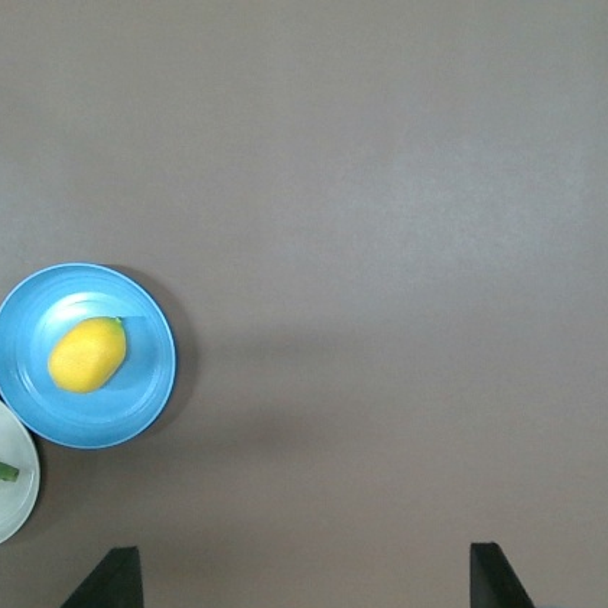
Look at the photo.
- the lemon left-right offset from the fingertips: left: 23cm
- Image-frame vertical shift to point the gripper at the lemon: up
